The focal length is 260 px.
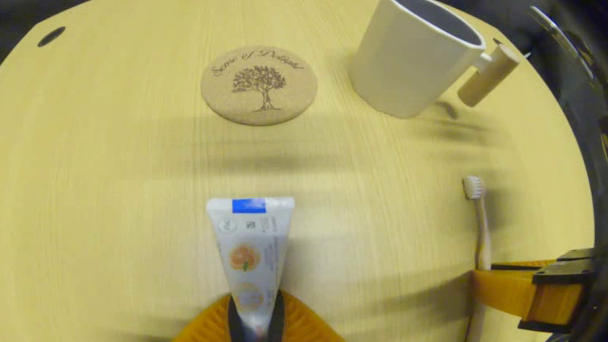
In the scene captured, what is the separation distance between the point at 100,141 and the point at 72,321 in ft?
0.592

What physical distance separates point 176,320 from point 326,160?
17.0 cm

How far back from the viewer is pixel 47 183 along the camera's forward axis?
0.461 ft

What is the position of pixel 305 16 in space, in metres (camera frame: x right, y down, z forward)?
(0.013, -0.226, 0.274)

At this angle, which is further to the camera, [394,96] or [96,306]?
[394,96]

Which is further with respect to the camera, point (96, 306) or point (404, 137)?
point (404, 137)

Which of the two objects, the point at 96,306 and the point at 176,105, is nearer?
the point at 96,306

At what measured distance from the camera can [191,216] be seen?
15.8 cm

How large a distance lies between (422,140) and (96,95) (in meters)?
0.320

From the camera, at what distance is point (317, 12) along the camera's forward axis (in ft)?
0.929

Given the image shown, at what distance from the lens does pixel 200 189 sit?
0.547 ft

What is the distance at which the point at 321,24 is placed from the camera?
26.9 centimetres

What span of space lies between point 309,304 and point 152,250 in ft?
0.379

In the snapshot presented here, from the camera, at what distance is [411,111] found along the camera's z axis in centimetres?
21.1

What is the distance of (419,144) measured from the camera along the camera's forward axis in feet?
0.704

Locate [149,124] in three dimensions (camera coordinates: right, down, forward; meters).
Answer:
(-0.126, -0.047, 0.180)

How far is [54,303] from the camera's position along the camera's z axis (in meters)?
0.102
